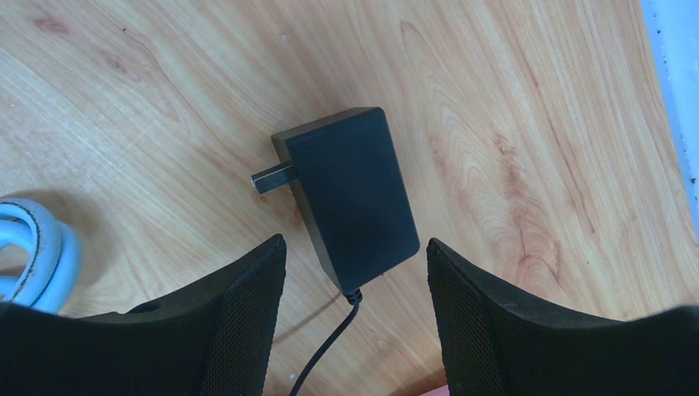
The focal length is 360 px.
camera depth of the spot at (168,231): 154 mm
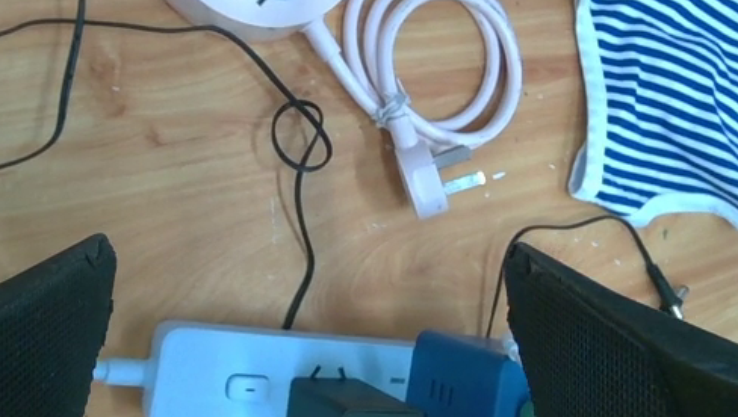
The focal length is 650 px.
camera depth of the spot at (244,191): 296 mm
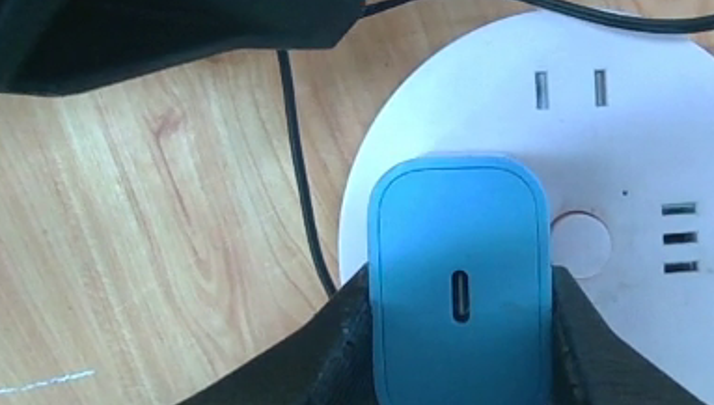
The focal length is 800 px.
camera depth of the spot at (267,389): 92 mm
